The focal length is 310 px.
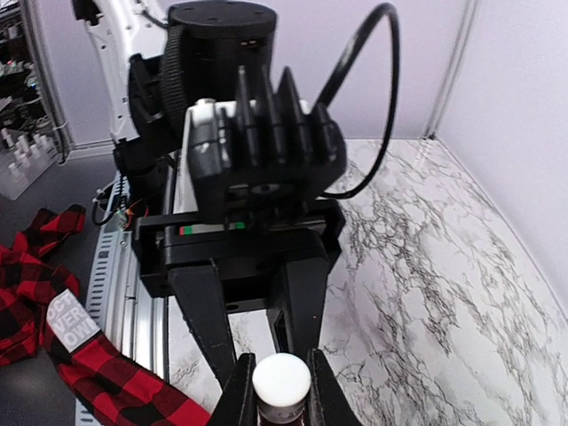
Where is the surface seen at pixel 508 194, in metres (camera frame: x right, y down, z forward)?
(0.552, -0.037, 0.585)

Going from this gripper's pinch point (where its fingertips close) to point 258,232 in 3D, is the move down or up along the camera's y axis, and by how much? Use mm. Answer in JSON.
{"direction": "up", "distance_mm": 42}

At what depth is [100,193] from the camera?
545 mm

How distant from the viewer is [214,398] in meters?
0.32

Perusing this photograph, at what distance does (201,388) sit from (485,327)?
0.43 meters

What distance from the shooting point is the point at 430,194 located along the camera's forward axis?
61.3cm

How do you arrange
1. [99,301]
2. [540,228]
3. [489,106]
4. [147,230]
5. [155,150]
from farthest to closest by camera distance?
[489,106] > [540,228] > [99,301] > [155,150] > [147,230]

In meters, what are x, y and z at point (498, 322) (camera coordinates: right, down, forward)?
(0.372, 0.188, 0.397)

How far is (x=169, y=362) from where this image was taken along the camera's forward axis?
0.34 metres

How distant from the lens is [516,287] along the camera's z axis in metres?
0.45

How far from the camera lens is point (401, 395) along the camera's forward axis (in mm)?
326

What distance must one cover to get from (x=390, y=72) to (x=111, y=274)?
0.76m

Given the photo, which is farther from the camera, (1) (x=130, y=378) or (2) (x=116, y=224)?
(2) (x=116, y=224)

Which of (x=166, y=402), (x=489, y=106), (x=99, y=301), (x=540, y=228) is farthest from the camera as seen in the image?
(x=489, y=106)

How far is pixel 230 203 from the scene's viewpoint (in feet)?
0.27

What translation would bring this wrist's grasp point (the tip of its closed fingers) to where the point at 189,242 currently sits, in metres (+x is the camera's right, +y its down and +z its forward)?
(-0.037, -0.039, 0.028)

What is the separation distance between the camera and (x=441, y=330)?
0.39 m

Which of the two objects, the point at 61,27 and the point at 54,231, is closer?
the point at 54,231

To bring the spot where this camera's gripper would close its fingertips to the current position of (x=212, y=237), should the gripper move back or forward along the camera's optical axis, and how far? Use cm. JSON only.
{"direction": "forward", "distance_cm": 3.2}

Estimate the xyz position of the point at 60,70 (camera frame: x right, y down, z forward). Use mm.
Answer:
(-485, -314, 520)

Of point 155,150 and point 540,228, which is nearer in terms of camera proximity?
point 155,150

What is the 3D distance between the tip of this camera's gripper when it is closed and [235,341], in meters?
0.31

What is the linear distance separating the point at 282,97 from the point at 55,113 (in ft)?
2.49

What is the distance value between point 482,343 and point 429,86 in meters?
0.68

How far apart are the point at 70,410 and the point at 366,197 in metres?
0.61

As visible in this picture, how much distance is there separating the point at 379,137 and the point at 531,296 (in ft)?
1.93

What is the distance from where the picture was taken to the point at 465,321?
40.1 centimetres
